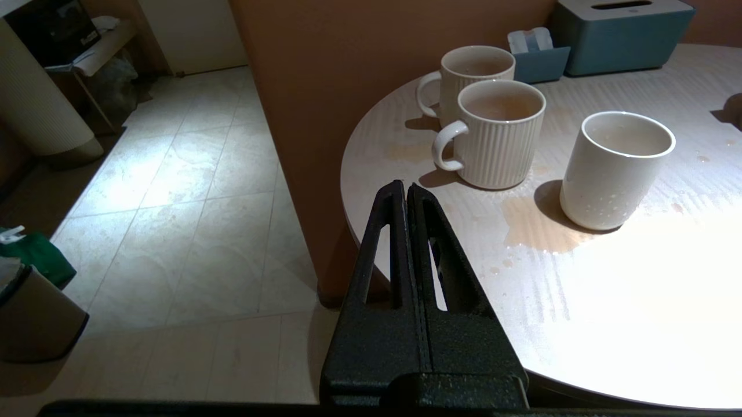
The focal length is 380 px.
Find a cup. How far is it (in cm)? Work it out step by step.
Pixel: (614, 168)
Opposite edges: (575, 223), (641, 114)
Size in pixels = √((641 - 575)² + (223 - 114)²) = 127 px
True size ≈ 12.1 cm
Distance = focal length · true size / size in pixels = 380 · 12.1 / 127 = 36.2 cm
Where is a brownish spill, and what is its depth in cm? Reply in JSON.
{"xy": [531, 229], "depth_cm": 40.2}
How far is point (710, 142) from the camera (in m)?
0.47
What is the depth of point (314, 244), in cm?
102.1
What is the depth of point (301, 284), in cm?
119.6
